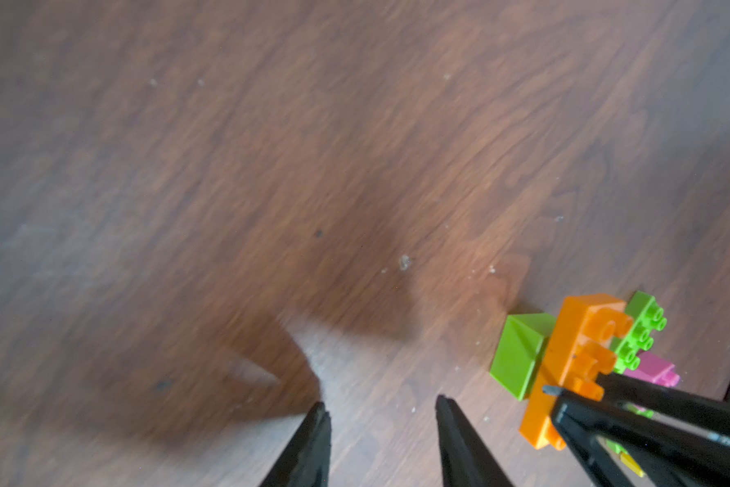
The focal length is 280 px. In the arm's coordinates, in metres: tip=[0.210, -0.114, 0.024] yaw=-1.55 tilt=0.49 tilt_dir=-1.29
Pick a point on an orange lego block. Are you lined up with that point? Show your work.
Orange lego block: pixel (593, 319)
Going straight down, the gripper lands at: (369, 378)
Error right in the picture ≈ 0.084 m
Error up in the picture ≈ 0.018 m
Picture right, in the arm's axes = (cos(yaw), sin(yaw)) = (cos(-1.55), sin(-1.55)) = (0.021, -1.000)
Picture up, in the arm's axes = (-sin(yaw), cos(yaw)) = (1.000, 0.021)
Move = error right × picture right + error up × picture up = 0.084 × (0.021, -1.000) + 0.018 × (1.000, 0.021) = (0.020, -0.084) m
Goal = tip + move = (0.210, -0.114) + (0.020, -0.084) = (0.230, -0.198) m
Distance to move = √(0.020² + (-0.084)²) = 0.086 m
Lined up (within 0.02 m)? 0.086 ≥ 0.02, so no
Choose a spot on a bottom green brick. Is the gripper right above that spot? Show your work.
Bottom green brick: pixel (527, 331)
Going straight down, the gripper lands at: (369, 378)
Error right in the picture ≈ 0.074 m
Error up in the picture ≈ 0.005 m
Picture right, in the arm's axes = (cos(yaw), sin(yaw)) = (cos(-1.55), sin(-1.55)) = (0.021, -1.000)
Picture up, in the arm's axes = (-sin(yaw), cos(yaw)) = (1.000, 0.021)
Move = error right × picture right + error up × picture up = 0.074 × (0.021, -1.000) + 0.005 × (1.000, 0.021) = (0.007, -0.074) m
Goal = tip + move = (0.210, -0.114) + (0.007, -0.074) = (0.217, -0.188) m
Distance to move = √(0.007² + (-0.074)²) = 0.074 m
Lined up (within 0.02 m)? 0.074 ≥ 0.02, so no
